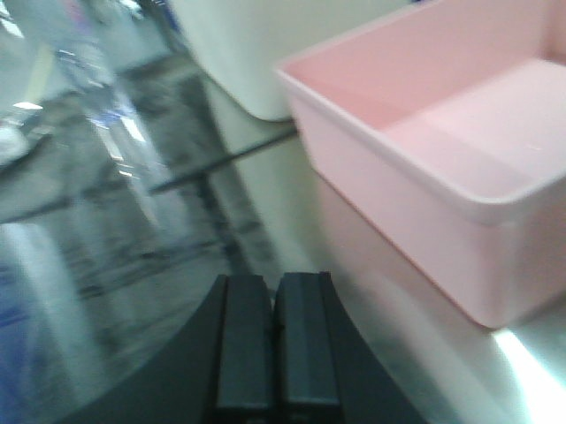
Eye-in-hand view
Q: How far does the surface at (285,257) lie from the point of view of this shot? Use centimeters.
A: 32.6 centimeters
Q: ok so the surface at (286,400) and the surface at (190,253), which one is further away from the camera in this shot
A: the surface at (190,253)
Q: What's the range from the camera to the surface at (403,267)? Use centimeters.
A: 29.3 centimeters
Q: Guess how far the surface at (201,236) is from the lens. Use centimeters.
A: 37.3 centimeters
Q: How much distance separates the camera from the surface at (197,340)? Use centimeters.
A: 8.5 centimeters
